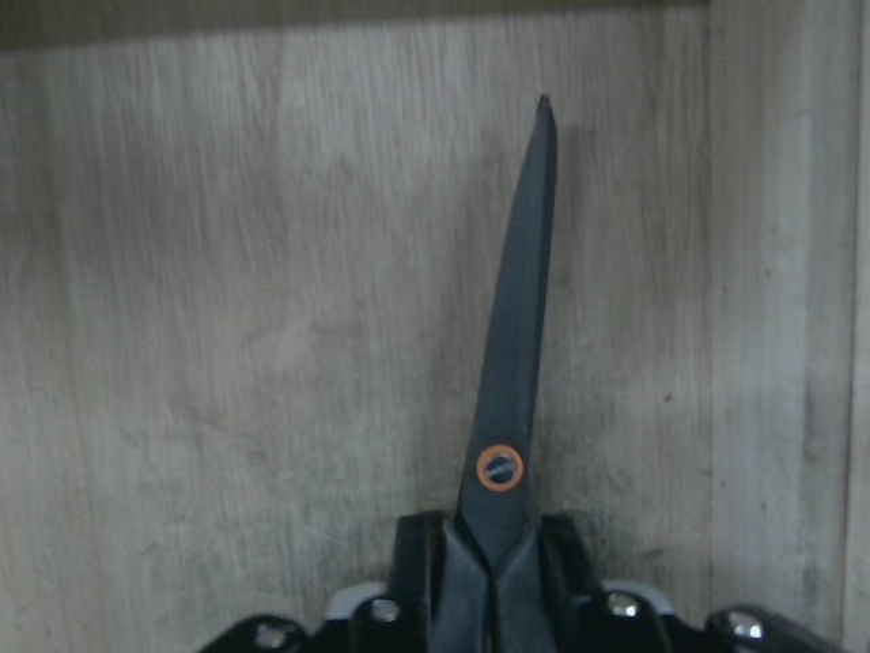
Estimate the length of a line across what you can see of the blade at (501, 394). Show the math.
Actual size ~ 8.8 cm
Edge pixels: (487, 560), (522, 166)
Size in the image = sqrt((522 - 487)**2 + (560 - 166)**2) = 396 px
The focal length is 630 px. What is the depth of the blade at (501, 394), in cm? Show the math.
Distance from the camera = focal length * actual size / size in the image = 630 * 8.8 / 396 = 14.0 cm
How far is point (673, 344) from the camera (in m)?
0.160
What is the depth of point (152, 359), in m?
0.152
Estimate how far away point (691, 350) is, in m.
0.160
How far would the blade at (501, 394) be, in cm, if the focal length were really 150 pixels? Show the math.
Distance from the camera = focal length * actual size / size in the image = 150 * 8.8 / 396 = 3.3 cm
